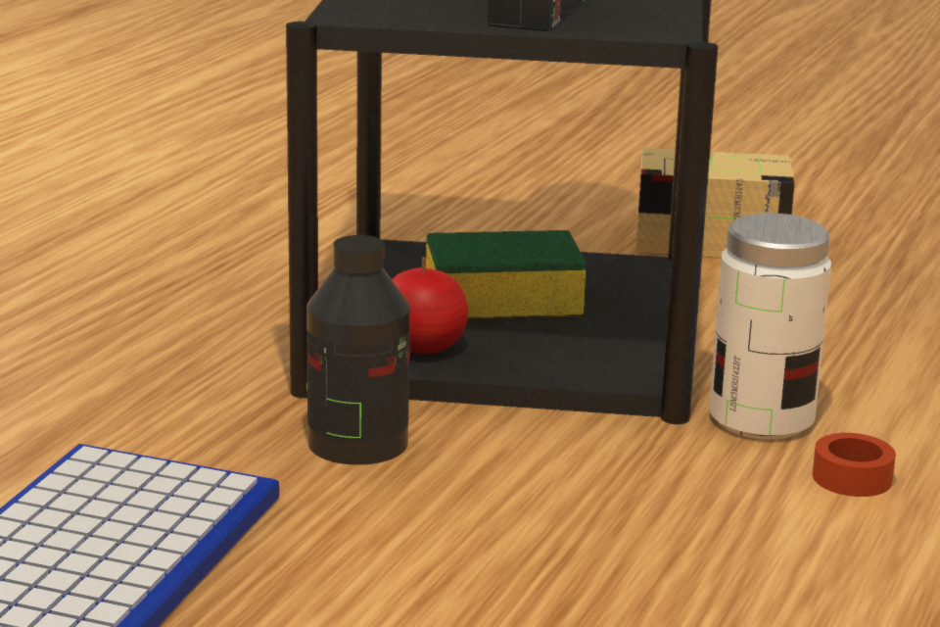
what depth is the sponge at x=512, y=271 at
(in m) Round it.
Looks like 1.3 m.

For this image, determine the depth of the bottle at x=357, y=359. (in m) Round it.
1.1 m.

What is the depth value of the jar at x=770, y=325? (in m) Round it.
1.1 m.

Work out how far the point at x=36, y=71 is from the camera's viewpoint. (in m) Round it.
Its depth is about 1.9 m.

